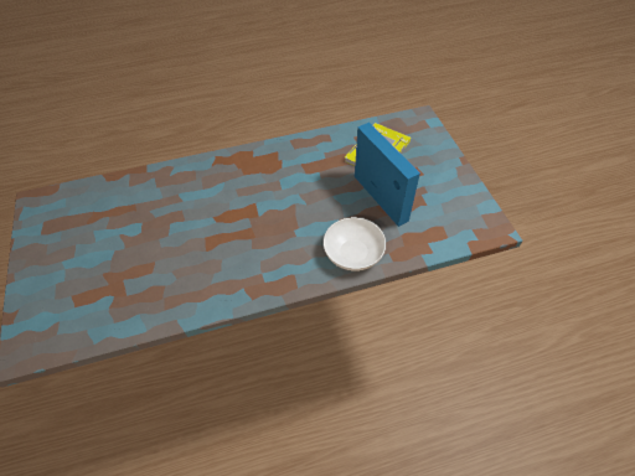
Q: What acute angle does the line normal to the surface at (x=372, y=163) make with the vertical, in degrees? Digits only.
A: 90
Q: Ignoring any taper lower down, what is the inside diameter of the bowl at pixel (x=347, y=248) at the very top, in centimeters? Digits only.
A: 14
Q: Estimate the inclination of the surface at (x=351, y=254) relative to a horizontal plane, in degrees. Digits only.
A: 1
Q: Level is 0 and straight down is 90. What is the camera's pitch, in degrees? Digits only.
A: 54
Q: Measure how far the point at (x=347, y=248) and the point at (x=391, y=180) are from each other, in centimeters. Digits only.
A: 19
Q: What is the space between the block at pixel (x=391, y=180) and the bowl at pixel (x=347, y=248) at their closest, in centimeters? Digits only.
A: 6
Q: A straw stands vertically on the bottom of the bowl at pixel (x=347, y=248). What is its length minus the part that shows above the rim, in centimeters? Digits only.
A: 4
